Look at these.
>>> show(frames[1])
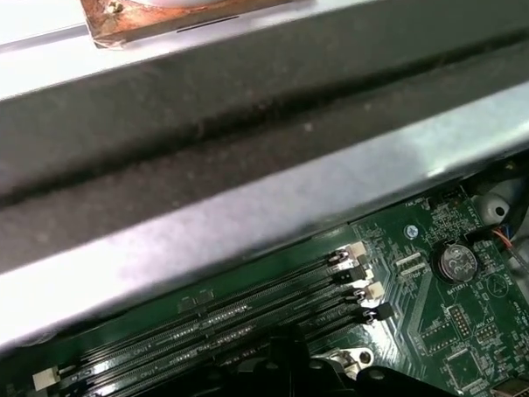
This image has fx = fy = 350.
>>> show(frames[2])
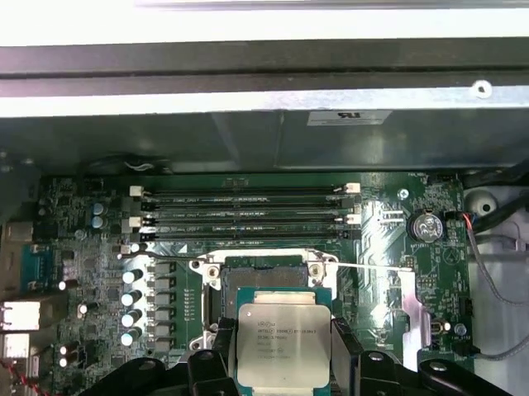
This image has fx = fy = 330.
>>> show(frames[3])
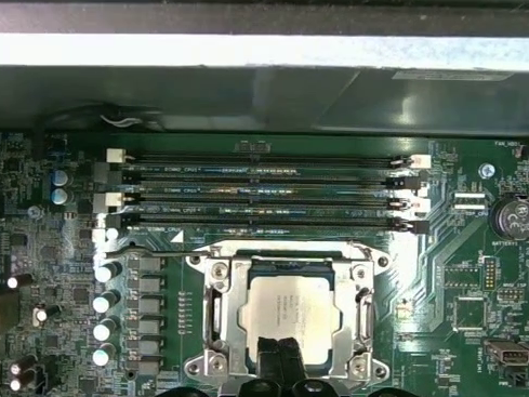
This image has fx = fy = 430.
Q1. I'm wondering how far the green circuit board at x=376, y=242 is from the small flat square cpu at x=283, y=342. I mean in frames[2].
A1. 11.2 cm

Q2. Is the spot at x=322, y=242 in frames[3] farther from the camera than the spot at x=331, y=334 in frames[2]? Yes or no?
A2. yes

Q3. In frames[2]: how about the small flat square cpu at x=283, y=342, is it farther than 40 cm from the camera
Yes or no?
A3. no

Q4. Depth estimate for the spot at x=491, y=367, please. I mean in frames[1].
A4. 17.1 cm

